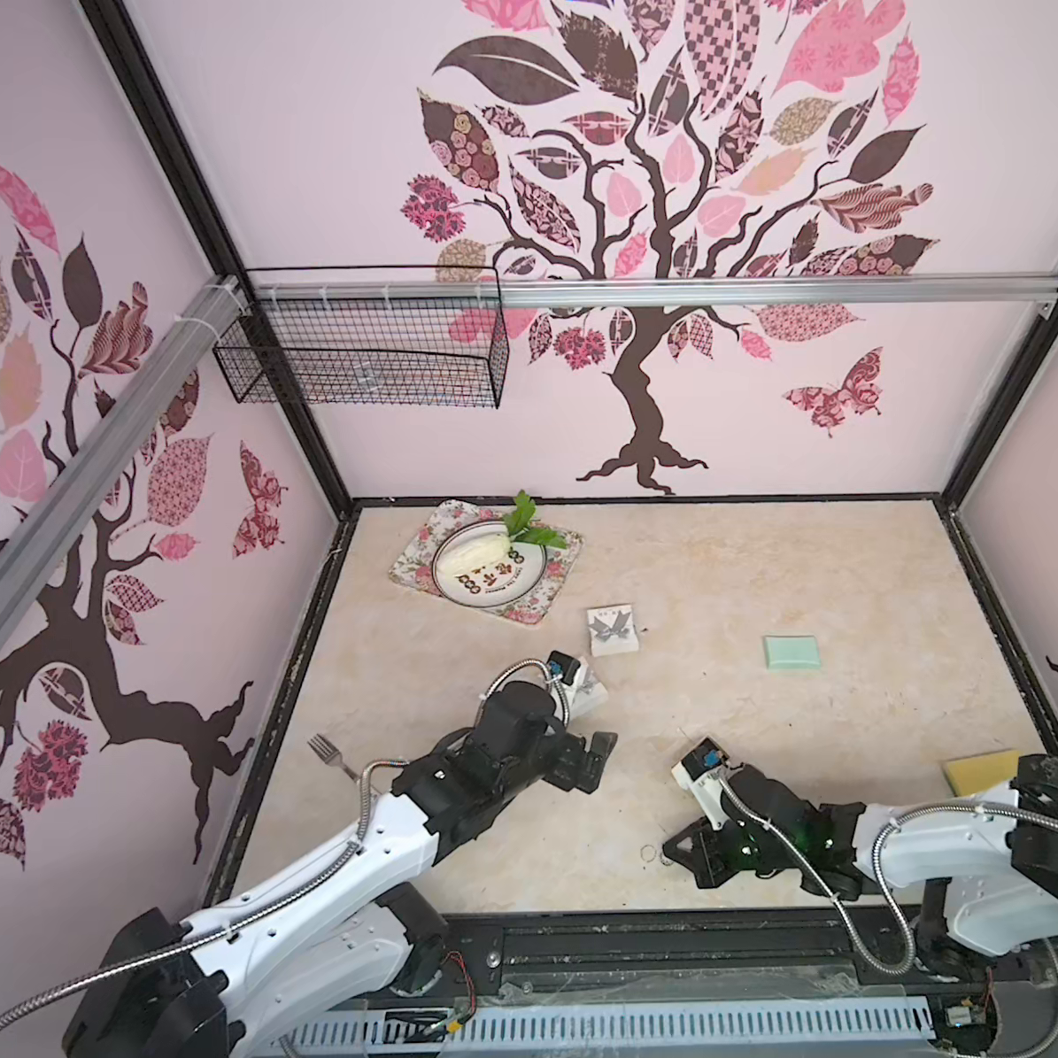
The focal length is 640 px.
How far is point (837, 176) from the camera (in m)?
0.842
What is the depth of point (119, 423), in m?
0.692
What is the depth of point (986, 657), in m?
1.018
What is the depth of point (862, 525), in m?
1.195
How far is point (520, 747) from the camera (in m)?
0.621
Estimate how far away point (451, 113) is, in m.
0.780
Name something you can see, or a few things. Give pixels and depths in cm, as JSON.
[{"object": "green leaf sprig", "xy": [518, 523], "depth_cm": 115.1}, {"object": "floral round plate", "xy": [482, 566], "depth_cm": 110.8}, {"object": "white cable duct", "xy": [893, 1019], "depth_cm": 71.7}, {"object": "silver fork", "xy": [318, 743], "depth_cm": 91.4}, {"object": "floral square tray", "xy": [533, 606], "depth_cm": 107.2}, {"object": "black wire basket", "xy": [318, 335], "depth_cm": 96.6}]
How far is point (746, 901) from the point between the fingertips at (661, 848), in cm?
12.0
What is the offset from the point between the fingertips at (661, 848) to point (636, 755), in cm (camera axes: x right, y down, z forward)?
-3.1, -8.9, 9.6
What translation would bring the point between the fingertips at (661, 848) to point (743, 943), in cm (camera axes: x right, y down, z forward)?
9.6, 9.4, -4.5
